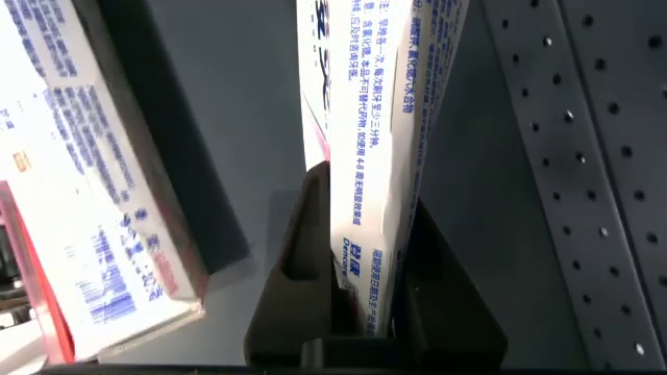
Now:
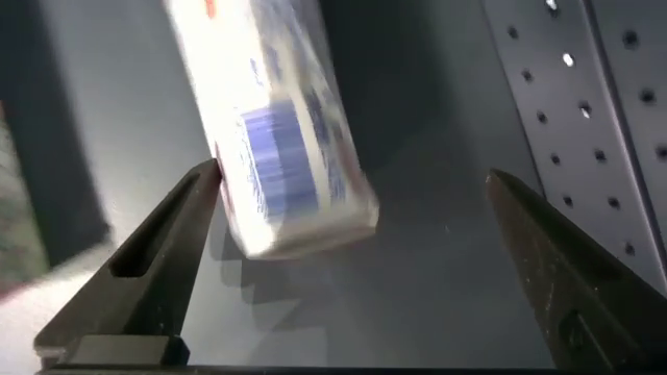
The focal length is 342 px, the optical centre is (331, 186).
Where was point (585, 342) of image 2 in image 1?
on the gripper
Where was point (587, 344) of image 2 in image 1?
on the gripper
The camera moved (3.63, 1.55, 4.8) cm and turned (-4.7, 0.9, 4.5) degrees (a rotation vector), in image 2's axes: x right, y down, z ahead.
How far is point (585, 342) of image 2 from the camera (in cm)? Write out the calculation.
Same point in image 1: it moves with the camera, so can't triangulate
Estimated depth ~ 7.4 cm
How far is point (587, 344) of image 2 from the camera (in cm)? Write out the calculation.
Same point in image 1: it moves with the camera, so can't triangulate
Estimated depth ~ 7.3 cm
